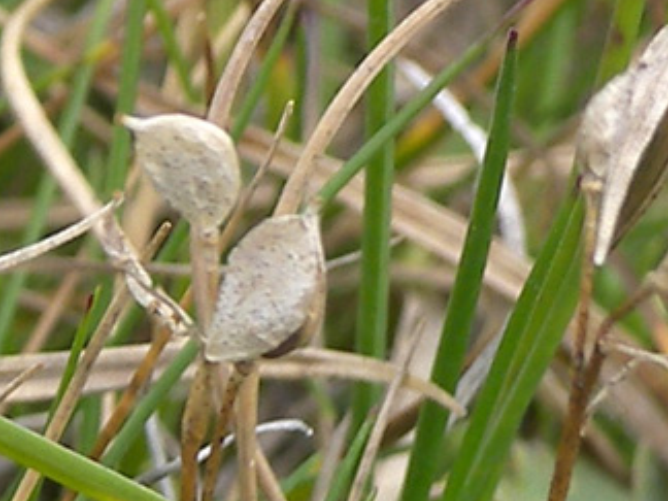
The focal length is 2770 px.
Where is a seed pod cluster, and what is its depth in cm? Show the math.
Position in the image: (262, 254)
Edge pixels: (165, 114), (295, 347)
Span in the image = sqrt((295 - 165)^2 + (347 - 114)^2) = 267 px
Actual span: about 1.3 cm
Depth = focal length * actual span / span in the image = 2770 * 1.3 / 267 = 13.5 cm
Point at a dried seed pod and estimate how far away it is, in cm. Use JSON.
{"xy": [646, 126], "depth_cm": 13.6}
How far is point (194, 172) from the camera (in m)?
0.14
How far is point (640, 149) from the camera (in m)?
0.14
